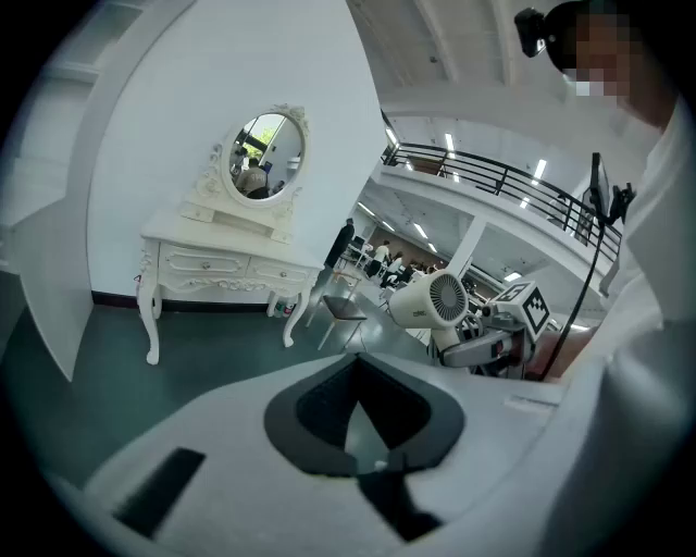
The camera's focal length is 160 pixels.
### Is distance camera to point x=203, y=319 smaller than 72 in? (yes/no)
Yes

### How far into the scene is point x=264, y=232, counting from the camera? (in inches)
41.7 in

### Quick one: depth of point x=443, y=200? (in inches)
115.5 in

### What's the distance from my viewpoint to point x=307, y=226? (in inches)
54.7 in

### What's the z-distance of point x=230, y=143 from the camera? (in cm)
65.3 cm

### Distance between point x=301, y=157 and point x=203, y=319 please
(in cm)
149.2 cm

